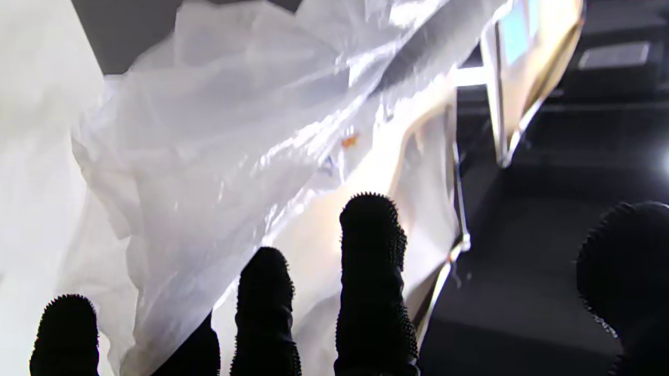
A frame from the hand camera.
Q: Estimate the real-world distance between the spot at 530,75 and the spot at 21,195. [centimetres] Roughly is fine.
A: 217 centimetres
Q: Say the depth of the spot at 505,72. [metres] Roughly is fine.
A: 1.81 metres
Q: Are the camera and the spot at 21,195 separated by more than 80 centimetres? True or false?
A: false
